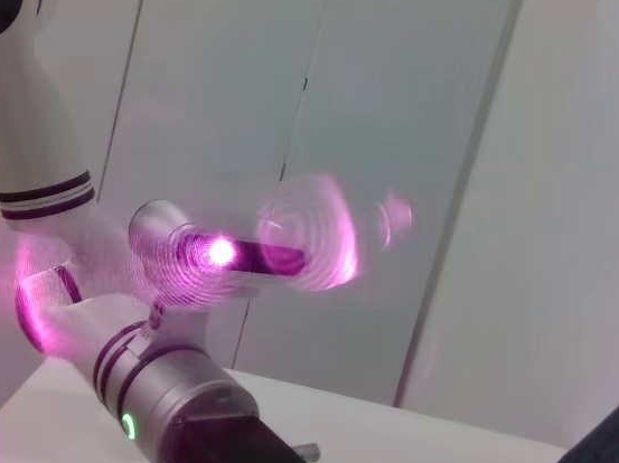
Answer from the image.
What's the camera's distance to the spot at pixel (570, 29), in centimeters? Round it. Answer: 95 cm
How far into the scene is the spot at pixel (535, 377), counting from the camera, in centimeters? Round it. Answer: 84 cm
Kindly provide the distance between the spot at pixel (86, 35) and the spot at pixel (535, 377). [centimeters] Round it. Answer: 89 cm
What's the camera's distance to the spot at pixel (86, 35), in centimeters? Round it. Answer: 116 cm
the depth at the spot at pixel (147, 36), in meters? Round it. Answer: 1.17 m
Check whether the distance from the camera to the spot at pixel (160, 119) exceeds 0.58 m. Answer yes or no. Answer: yes
